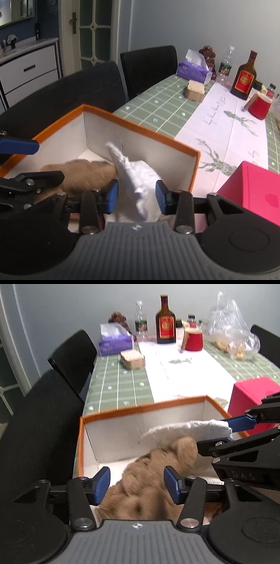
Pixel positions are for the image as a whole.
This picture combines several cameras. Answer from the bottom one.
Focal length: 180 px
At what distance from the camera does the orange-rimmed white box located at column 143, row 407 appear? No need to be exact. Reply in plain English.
In this image, the depth of the orange-rimmed white box located at column 143, row 407 is roughly 28 cm.
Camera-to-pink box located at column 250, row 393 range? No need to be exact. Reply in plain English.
The pink box located at column 250, row 393 has a depth from the camera of 29 cm.
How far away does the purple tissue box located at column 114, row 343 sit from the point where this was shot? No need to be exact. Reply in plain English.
The purple tissue box located at column 114, row 343 appears at a camera distance of 74 cm.
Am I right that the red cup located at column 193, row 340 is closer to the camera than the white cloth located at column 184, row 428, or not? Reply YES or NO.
NO.
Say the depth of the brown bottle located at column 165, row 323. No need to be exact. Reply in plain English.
In this image, the depth of the brown bottle located at column 165, row 323 is roughly 77 cm.
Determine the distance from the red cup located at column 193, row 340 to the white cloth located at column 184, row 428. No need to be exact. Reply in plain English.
From the red cup located at column 193, row 340 to the white cloth located at column 184, row 428 it is 66 cm.
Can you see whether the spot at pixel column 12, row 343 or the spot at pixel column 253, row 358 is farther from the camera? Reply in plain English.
From the camera's viewpoint, the farther of the spot at pixel column 12, row 343 and the spot at pixel column 253, row 358 is the spot at pixel column 12, row 343.
